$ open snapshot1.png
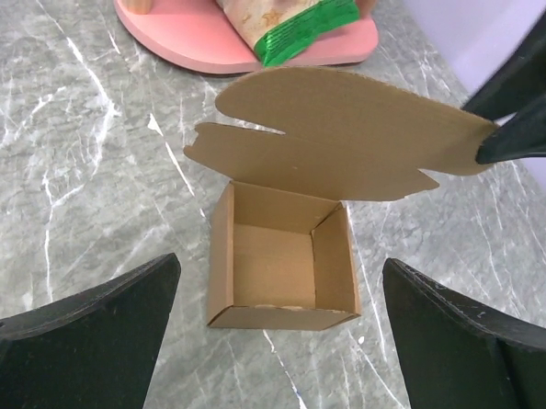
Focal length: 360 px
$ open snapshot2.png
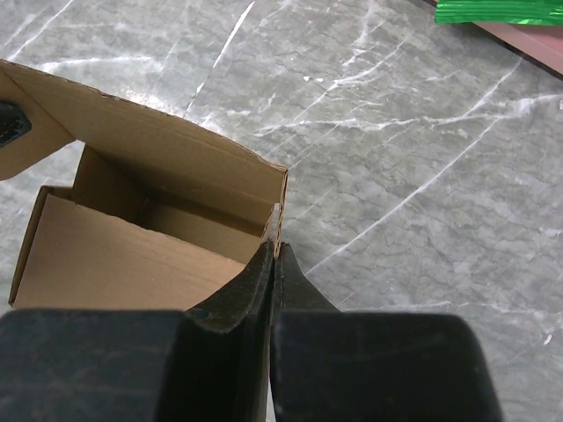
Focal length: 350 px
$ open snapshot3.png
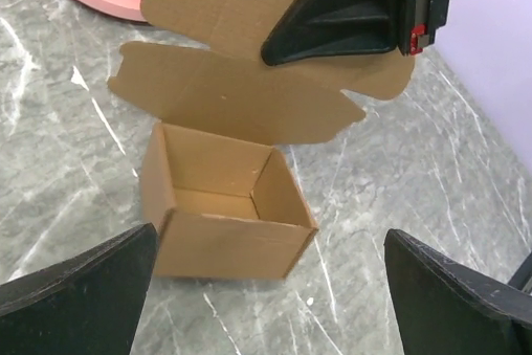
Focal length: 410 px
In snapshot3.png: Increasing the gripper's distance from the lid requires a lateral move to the right.
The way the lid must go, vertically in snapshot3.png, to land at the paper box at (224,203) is down.
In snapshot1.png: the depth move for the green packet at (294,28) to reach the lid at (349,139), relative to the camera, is closer
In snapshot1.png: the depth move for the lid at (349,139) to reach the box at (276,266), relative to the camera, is farther
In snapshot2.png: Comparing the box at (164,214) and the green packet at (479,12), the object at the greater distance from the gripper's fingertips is the green packet.
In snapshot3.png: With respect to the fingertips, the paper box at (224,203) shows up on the left side of the frame.
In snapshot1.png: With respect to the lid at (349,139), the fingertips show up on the left side of the frame.
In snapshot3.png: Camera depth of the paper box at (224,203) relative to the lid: farther.
